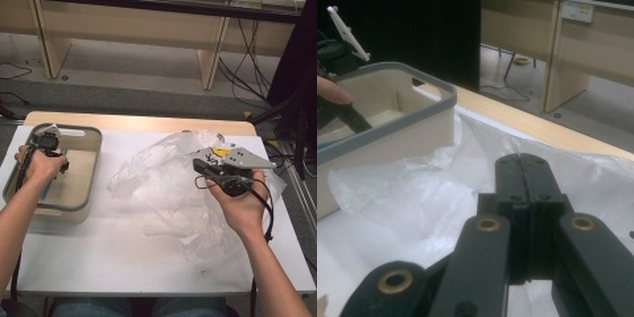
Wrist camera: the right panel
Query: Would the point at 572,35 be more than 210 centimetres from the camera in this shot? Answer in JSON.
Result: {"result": false}
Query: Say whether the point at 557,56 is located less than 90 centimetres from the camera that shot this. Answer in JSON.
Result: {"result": false}
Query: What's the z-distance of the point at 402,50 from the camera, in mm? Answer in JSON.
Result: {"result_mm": 1248}
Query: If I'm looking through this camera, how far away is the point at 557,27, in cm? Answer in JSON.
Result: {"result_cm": 155.8}
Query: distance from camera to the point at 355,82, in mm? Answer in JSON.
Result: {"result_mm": 481}
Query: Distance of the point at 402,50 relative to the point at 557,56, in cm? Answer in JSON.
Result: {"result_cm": 91.7}
